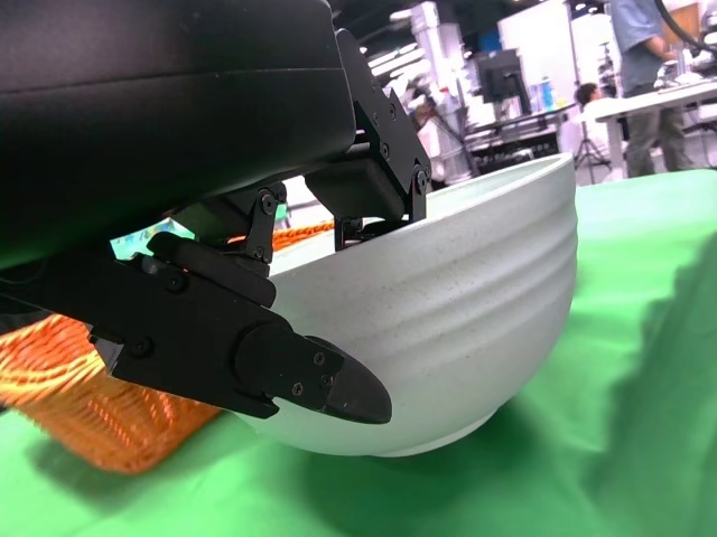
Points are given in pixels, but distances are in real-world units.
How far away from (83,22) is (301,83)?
40 millimetres

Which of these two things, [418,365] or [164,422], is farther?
[164,422]

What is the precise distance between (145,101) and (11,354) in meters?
0.364

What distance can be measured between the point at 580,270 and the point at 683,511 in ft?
0.809

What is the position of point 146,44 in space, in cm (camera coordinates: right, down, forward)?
(-3.7, -3.8, 7.3)

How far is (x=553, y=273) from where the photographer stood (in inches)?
6.94

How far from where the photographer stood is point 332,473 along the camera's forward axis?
0.739 feet

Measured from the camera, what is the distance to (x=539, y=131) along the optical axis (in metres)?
3.078

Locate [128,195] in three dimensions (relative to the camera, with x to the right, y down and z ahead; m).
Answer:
(-0.040, -0.013, 0.073)

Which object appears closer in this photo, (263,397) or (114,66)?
(114,66)

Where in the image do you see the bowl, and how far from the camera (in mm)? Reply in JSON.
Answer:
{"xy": [458, 312], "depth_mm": 159}

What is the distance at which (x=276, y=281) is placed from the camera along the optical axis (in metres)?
0.150

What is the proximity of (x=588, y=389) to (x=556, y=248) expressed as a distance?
104 mm

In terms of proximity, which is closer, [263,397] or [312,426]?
[263,397]

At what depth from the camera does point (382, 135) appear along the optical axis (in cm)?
14.0

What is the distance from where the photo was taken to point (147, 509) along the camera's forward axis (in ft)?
0.780

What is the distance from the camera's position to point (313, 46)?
9.7 cm

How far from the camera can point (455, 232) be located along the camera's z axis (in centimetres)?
15.0
